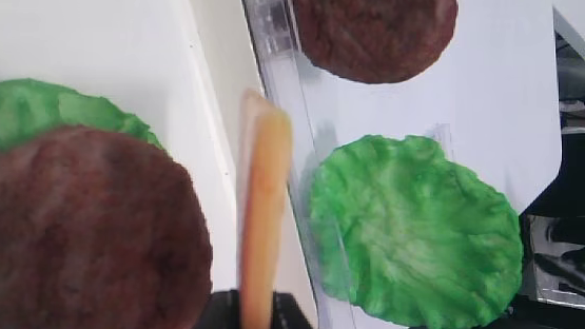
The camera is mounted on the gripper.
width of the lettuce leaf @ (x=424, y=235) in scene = 3.9 inches
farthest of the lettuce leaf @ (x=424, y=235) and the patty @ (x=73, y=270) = the lettuce leaf
